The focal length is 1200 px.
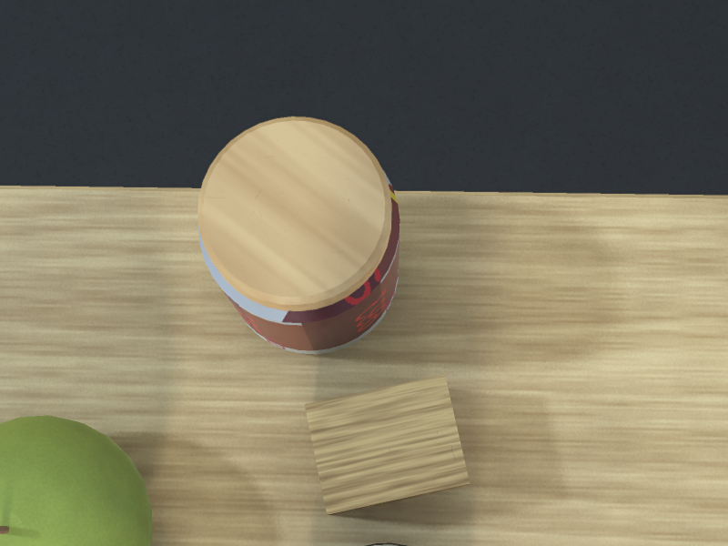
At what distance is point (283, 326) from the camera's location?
1.263 feet

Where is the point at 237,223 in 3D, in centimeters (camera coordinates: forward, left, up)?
(36.3, 3.8, 1.5)

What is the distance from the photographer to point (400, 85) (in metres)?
1.112

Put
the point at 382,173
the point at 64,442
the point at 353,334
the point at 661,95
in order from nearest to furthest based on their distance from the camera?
the point at 382,173 → the point at 64,442 → the point at 353,334 → the point at 661,95

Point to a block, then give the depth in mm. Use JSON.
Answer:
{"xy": [386, 445], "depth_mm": 401}

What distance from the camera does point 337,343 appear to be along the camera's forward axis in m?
0.430

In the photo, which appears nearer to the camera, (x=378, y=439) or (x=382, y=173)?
(x=382, y=173)

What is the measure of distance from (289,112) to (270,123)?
2.454 ft

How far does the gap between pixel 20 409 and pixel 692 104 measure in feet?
2.650

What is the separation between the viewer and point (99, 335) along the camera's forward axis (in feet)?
1.494

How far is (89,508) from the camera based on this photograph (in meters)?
0.380

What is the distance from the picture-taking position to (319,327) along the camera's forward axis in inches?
15.26

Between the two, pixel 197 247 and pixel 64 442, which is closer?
pixel 64 442

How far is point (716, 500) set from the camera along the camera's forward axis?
438 millimetres

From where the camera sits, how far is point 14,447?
38.5cm

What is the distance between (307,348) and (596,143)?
72.0cm

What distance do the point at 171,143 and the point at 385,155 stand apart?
0.197 metres

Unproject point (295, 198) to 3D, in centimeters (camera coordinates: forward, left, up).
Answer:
(36.4, 2.1, 2.2)
